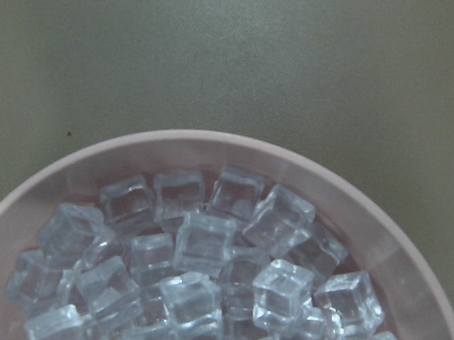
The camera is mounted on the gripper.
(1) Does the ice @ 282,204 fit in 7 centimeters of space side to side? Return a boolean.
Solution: true
